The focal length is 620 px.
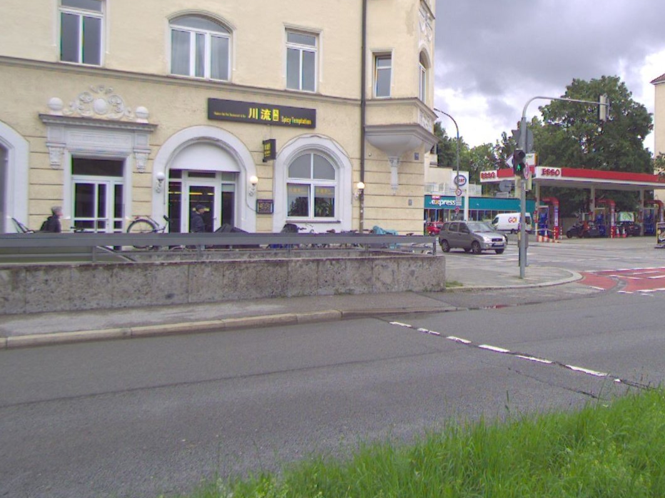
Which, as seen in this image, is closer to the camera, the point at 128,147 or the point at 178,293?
the point at 178,293

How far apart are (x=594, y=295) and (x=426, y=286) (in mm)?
3373

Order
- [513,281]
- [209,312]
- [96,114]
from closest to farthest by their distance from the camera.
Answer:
[209,312], [513,281], [96,114]

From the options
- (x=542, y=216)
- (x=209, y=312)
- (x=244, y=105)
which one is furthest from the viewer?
(x=542, y=216)

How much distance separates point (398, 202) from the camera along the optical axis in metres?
22.0

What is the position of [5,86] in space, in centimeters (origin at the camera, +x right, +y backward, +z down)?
(-845, -1690, -411)

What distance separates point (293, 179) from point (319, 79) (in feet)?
10.9

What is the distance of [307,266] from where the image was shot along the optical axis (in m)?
11.7

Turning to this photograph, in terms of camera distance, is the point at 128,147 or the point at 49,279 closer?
the point at 49,279

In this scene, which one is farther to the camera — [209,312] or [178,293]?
[178,293]

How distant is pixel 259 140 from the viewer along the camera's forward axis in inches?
778

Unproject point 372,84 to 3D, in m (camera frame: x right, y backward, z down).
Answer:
(1.41, -21.26, -5.54)

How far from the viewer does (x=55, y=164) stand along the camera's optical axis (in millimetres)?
17456

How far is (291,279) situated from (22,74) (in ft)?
34.4

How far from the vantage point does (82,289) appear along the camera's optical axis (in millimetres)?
10066

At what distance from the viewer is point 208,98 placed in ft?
62.1

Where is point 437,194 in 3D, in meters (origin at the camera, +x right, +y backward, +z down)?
(12.00, -68.95, -6.03)

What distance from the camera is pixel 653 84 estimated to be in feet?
209

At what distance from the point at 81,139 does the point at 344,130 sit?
26.4 ft

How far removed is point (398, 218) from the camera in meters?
22.0

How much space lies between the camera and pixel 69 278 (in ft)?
32.8

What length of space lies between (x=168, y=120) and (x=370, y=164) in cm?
679

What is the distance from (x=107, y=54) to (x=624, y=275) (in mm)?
15314
